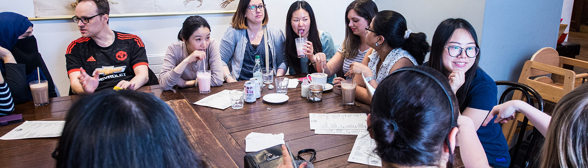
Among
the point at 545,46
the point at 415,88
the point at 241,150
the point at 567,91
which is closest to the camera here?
the point at 415,88

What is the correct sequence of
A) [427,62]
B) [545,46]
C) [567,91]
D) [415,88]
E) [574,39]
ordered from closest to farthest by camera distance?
[415,88] → [427,62] → [567,91] → [545,46] → [574,39]

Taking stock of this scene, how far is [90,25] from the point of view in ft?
8.68

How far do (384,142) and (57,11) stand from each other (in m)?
3.32

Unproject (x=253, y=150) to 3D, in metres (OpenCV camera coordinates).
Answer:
(-0.17, 0.28, 1.55)

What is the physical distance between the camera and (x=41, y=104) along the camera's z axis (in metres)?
2.10

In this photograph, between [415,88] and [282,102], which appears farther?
[282,102]

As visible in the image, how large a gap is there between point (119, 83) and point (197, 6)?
1.55 meters

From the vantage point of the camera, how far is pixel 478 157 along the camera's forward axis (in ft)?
4.37

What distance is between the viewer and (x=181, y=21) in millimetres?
3684

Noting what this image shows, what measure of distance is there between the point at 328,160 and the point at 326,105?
0.68 metres

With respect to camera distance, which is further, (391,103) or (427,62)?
(427,62)

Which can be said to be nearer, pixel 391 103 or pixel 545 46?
pixel 391 103

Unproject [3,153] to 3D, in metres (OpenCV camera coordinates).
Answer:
(-1.20, 0.28, 1.52)

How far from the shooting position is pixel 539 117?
1425mm

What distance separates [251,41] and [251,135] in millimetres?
1777

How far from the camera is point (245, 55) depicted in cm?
333

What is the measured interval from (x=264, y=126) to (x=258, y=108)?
0.29 meters

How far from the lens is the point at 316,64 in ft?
9.45

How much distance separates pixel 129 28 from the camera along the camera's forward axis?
3.48m

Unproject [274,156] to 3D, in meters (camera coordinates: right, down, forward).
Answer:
(-0.07, 0.27, 1.36)

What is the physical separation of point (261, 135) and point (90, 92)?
1.32 metres

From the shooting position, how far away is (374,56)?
2506 millimetres
